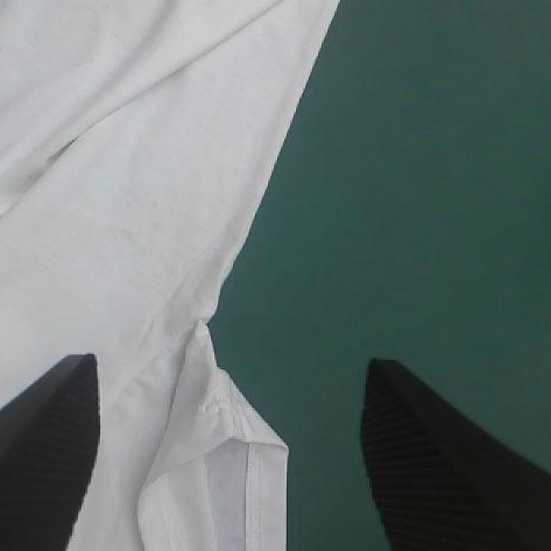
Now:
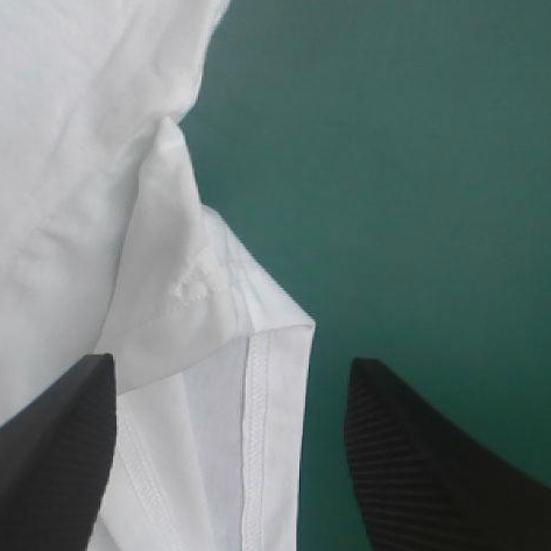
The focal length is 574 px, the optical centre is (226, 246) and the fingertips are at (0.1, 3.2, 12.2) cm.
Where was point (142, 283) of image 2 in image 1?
[184, 407]
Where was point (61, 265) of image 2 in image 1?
[143, 400]
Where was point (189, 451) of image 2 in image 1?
[210, 536]
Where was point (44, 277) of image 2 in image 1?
[134, 407]
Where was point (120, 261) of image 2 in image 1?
[174, 398]
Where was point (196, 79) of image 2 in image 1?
[215, 302]
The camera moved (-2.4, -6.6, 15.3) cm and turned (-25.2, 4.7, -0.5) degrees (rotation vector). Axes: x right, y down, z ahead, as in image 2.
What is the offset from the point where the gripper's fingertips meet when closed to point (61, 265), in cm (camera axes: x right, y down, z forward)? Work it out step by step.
In image 1: (143, 400)
Lens distortion: small
Corrected for the turn = (143, 400) rotated by (25.2, -4.7, 0.5) degrees = (95, 142)
Shift in y = 142 - 265 = -123 px
Pixels from centre = 142 - 246 = -104 px
Depth = (focal length * move down - pixels from centre * move ahead) / shift = (574 * (-6.6) - (-104) * 15.3) / (-123) = (-3788.4 - (-1591.2)) / (-123) = -2197.2 / (-123) = 17.9 cm
Right of the camera = (x - centre x) * depth / focal length = (61 - 226) * 17.9 / 574 = -5.1 cm
Down from the camera = (y - centre y) * depth / focal length = (265 - 246) * 17.9 / 574 = 0.6 cm
From the fingertips = (right, down, depth) - fingertips = (-5.1, 0.6, 17.9) - (0.1, 3.2, 12.2) = (-5.2, -2.6, 5.7) cm
Between the fingers? no
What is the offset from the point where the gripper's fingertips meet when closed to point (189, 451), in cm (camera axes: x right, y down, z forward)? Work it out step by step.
In image 1: (210, 536)
Lens distortion: small
Corrected for the turn = (210, 536) rotated by (25.2, -4.7, 0.5) degrees = (165, 262)
Shift in y = 262 - 451 = -189 px
Pixels from centre = 262 - 246 = 16 px
Depth = (focal length * move down - pixels from centre * move ahead) / shift = (574 * (-6.6) - 16 * 15.3) / (-189) = (-3788.4 - 244.8) / (-189) = -4033.2 / (-189) = 21.3 cm
Right of the camera = (x - centre x) * depth / focal length = (189 - 226) * 21.3 / 574 = -1.4 cm
Down from the camera = (y - centre y) * depth / focal length = (451 - 246) * 21.3 / 574 = 7.6 cm
From the fingertips = (right, down, depth) - fingertips = (-1.4, 7.6, 21.3) - (0.1, 3.2, 12.2) = (-1.5, 4.4, 9.1) cm
Between the fingers? no
